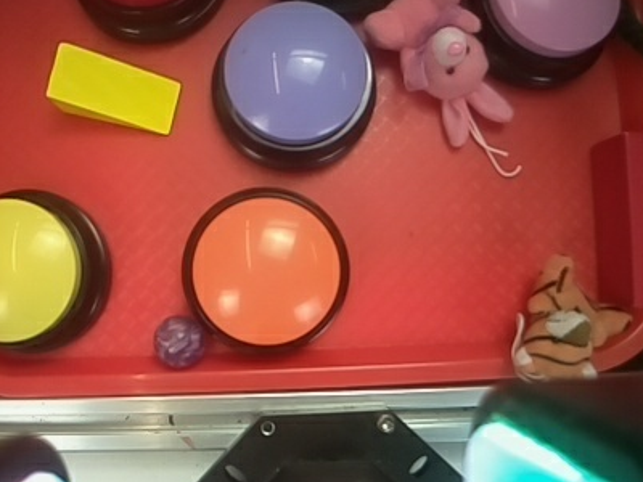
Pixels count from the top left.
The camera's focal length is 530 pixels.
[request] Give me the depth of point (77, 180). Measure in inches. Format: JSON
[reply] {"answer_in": 11.1}
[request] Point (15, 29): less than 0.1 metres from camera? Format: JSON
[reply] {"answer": false}
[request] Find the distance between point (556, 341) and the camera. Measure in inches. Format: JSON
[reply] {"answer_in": 10.1}
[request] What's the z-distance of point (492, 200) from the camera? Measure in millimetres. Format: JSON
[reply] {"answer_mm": 296}
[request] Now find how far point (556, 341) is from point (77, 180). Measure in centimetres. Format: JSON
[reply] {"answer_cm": 26.0}
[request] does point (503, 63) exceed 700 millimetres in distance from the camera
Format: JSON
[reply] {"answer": false}
